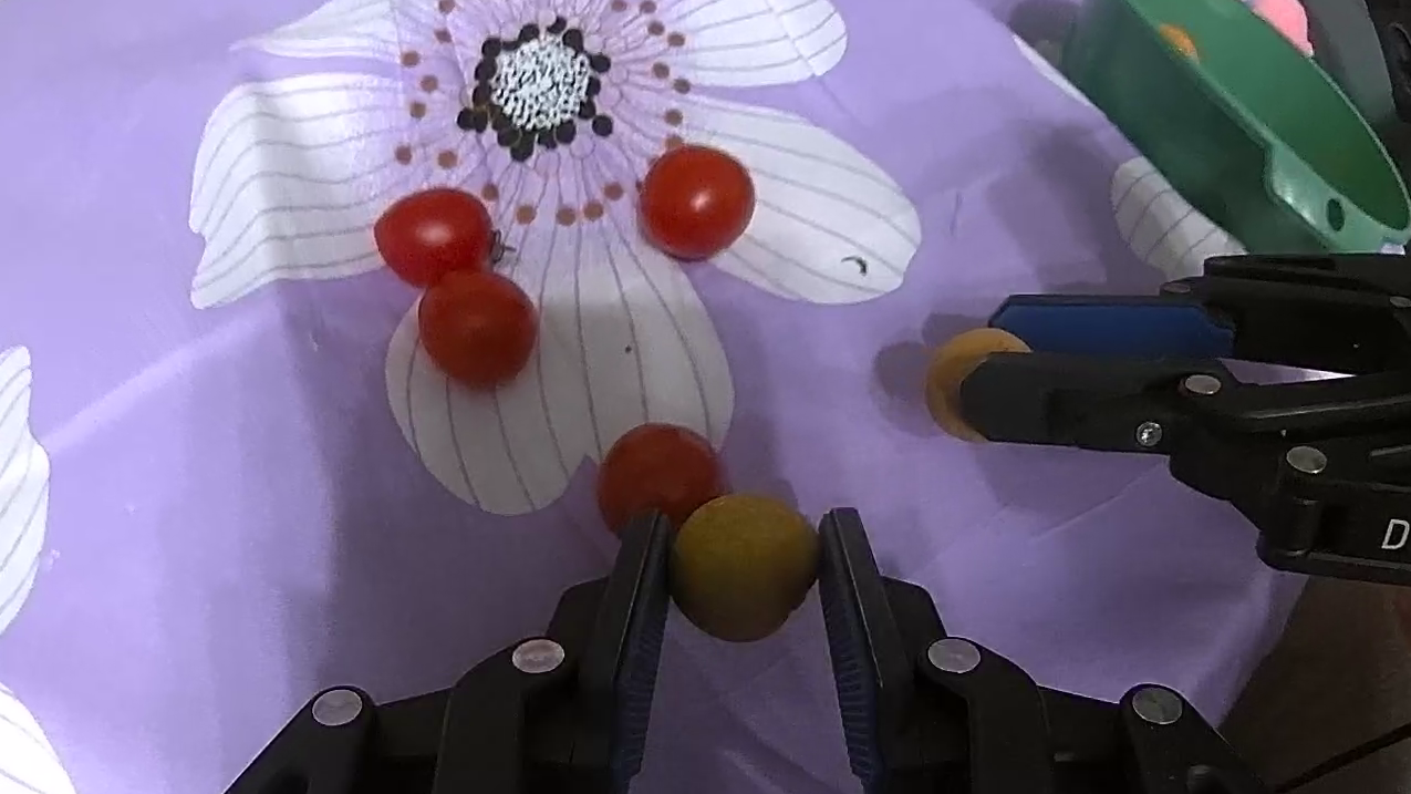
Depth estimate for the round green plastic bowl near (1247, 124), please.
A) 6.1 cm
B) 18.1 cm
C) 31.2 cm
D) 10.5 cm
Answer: B
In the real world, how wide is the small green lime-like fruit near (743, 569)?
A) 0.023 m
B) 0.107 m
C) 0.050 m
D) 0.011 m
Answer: A
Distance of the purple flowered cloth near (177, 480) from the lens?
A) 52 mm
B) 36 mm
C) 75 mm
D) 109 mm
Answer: D
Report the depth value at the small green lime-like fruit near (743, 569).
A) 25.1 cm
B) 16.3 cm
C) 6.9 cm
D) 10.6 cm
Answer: D
